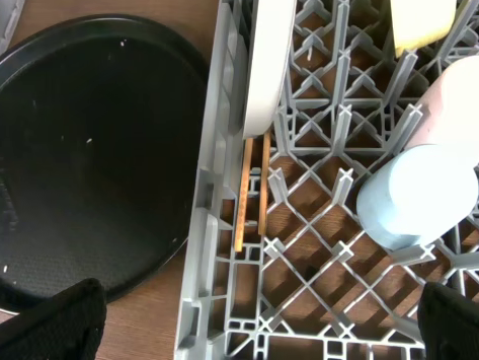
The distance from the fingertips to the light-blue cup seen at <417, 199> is six inches.
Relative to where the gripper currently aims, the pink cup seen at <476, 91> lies six inches right and one inch up.
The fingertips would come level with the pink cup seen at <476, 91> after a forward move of six inches.
